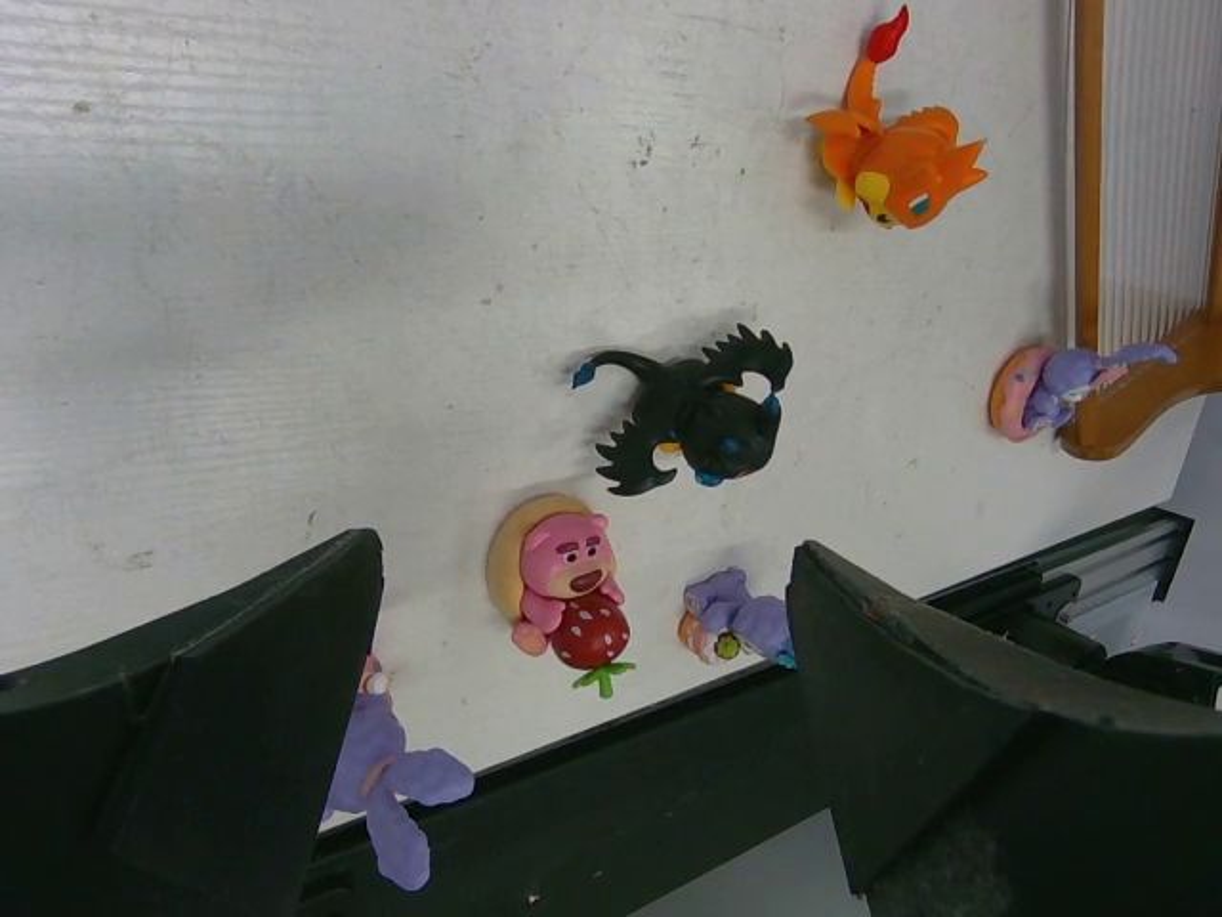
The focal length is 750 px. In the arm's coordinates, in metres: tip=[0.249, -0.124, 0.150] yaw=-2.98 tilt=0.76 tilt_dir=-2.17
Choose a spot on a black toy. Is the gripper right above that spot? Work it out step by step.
Black toy: at (690, 411)
Spot straight below the gripper: (376, 396)
Gap right in the picture: about 0.112 m
Gap up in the picture: about -0.015 m
Picture right, in the arm's axes = (cos(yaw), sin(yaw)) = (cos(-2.98), sin(-2.98)) = (-0.987, -0.161)
Picture up, in the arm's axes = (-sin(yaw), cos(yaw)) = (0.161, -0.987)
Move = gap right * picture right + gap up * picture up = 0.112 * (-0.987, -0.161) + (-0.015) * (0.161, -0.987) = (-0.113, -0.003) m
Target = tip + move = (0.249, -0.124) + (-0.113, -0.003) = (0.136, -0.127) m
Distance to move = sqrt((-0.113)^2 + (-0.003)^2) = 0.113 m
Lined up (within 0.02 m)? 0.113 >= 0.02, so no
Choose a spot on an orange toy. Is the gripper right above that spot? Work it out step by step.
Orange toy: at (905, 170)
Spot straight below the gripper: (376, 396)
Gap right in the picture: about 0.199 m
Gap up in the picture: about 0.074 m
Picture right, in the arm's axes = (cos(yaw), sin(yaw)) = (cos(-2.98), sin(-2.98)) = (-0.987, -0.161)
Picture up, in the arm's axes = (-sin(yaw), cos(yaw)) = (0.161, -0.987)
Move = gap right * picture right + gap up * picture up = 0.199 * (-0.987, -0.161) + 0.074 * (0.161, -0.987) = (-0.184, -0.105) m
Target = tip + move = (0.249, -0.124) + (-0.184, -0.105) = (0.065, -0.229) m
Distance to move = sqrt((-0.184)^2 + (-0.105)^2) = 0.212 m
Lined up (within 0.02 m)? 0.212 >= 0.02, so no
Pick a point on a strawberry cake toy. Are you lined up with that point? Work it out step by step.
Strawberry cake toy: at (554, 583)
Spot straight below the gripper: (376, 396)
Gap right in the picture: about 0.051 m
Gap up in the picture: about -0.074 m
Picture right, in the arm's axes = (cos(yaw), sin(yaw)) = (cos(-2.98), sin(-2.98)) = (-0.987, -0.161)
Picture up, in the arm's axes = (-sin(yaw), cos(yaw)) = (0.161, -0.987)
Move = gap right * picture right + gap up * picture up = 0.051 * (-0.987, -0.161) + (-0.074) * (0.161, -0.987) = (-0.062, 0.065) m
Target = tip + move = (0.249, -0.124) + (-0.062, 0.065) = (0.187, -0.059) m
Distance to move = sqrt((-0.062)^2 + 0.065^2) = 0.090 m
Lined up (within 0.02 m)? 0.090 >= 0.02, so no
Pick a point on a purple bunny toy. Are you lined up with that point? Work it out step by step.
Purple bunny toy: at (375, 768)
Spot straight below the gripper: (376, 396)
Gap right in the picture: about -0.028 m
Gap up in the picture: about -0.108 m
Picture right, in the arm's axes = (cos(yaw), sin(yaw)) = (cos(-2.98), sin(-2.98)) = (-0.987, -0.161)
Picture up, in the arm's axes = (-sin(yaw), cos(yaw)) = (0.161, -0.987)
Move = gap right * picture right + gap up * picture up = -0.028 * (-0.987, -0.161) + (-0.108) * (0.161, -0.987) = (0.010, 0.111) m
Target = tip + move = (0.249, -0.124) + (0.010, 0.111) = (0.259, -0.013) m
Distance to move = sqrt(0.010^2 + 0.111^2) = 0.111 m
Lined up (within 0.02 m)? 0.111 >= 0.02, so no
